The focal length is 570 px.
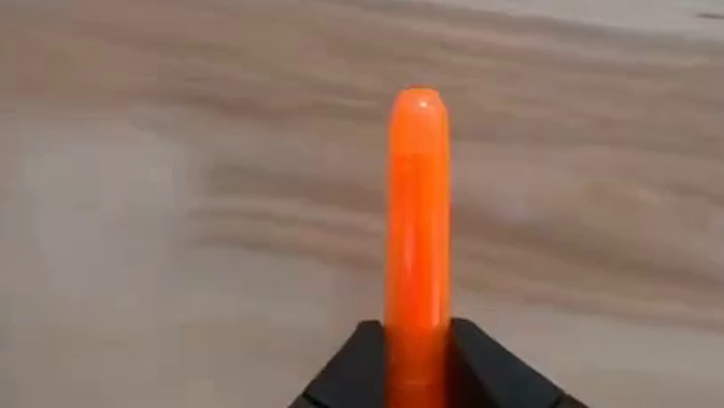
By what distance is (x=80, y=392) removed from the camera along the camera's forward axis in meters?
0.132

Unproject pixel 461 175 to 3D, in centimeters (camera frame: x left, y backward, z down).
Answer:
(-2.3, -13.4, -0.6)

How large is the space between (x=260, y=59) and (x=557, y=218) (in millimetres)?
77

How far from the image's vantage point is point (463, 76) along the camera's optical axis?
0.132 meters

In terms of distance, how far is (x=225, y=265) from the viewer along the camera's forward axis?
0.430 ft

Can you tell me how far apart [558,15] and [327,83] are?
2.14 inches

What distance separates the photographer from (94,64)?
12.6cm

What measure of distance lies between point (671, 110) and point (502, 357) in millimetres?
85

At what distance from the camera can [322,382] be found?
7.7 cm

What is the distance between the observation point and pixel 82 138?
0.417 ft

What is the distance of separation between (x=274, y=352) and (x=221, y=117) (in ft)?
0.181

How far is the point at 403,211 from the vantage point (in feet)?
0.338

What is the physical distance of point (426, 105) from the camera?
0.107m

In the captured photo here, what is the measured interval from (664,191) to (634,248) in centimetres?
1.5

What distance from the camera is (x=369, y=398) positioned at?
2.83 inches

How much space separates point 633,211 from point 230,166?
9.5cm

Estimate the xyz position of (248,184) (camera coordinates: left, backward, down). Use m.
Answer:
(0.026, -0.130, -0.004)

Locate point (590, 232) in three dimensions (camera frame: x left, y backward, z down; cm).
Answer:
(-5.5, -13.6, 0.7)
